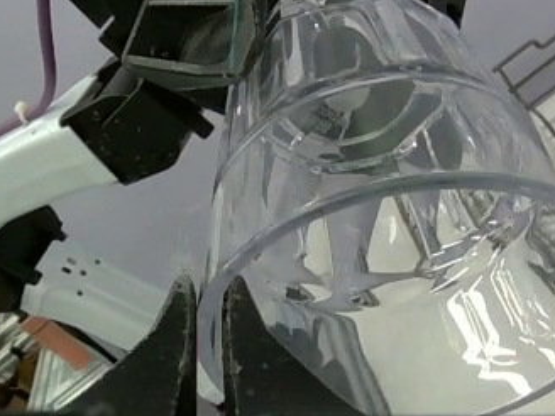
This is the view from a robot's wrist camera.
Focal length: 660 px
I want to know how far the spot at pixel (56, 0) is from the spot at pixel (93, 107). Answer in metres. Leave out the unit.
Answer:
0.413
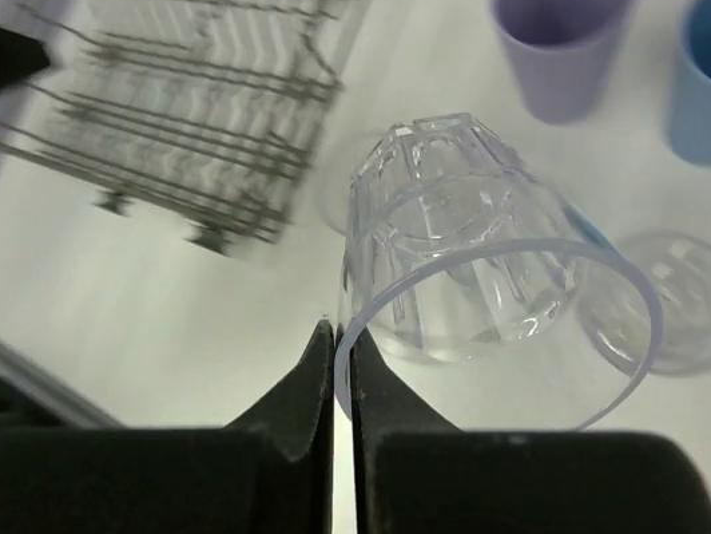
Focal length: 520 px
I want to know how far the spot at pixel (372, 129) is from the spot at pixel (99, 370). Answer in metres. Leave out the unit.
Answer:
0.378
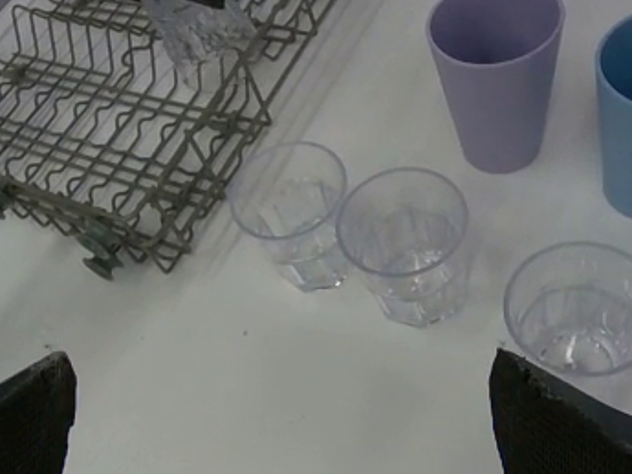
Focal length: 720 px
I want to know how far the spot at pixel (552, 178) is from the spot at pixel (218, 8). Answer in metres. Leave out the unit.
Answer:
0.299
